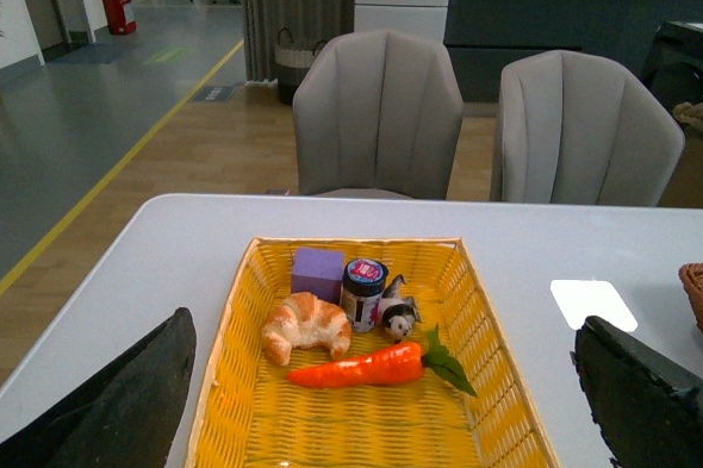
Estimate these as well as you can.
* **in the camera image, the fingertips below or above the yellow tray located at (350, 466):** Above.
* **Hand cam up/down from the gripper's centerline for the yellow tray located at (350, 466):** Down.
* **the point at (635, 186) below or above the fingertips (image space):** Above.
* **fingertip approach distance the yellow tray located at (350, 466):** 7.0 in.
